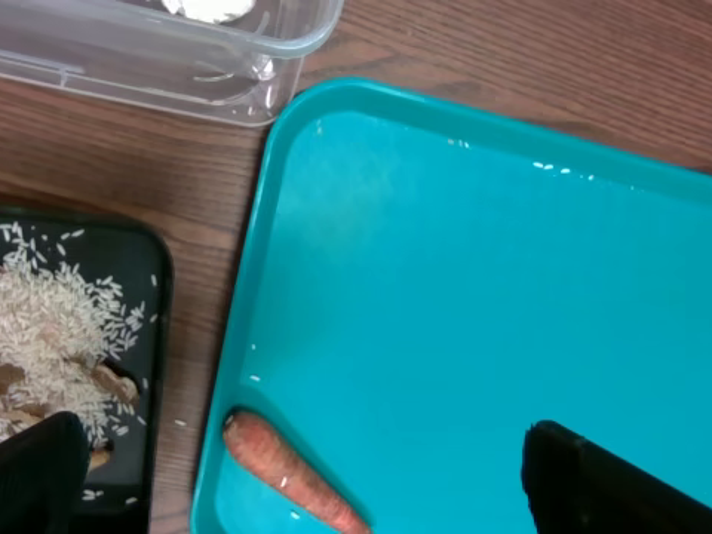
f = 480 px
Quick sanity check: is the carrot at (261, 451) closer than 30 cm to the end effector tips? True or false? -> true
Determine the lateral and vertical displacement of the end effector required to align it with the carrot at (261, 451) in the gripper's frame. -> 2.5 cm to the left, 13.4 cm down
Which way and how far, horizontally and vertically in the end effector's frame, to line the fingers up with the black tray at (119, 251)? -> 10.1 cm to the left, 3.4 cm down
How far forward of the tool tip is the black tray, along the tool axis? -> 16.6 cm
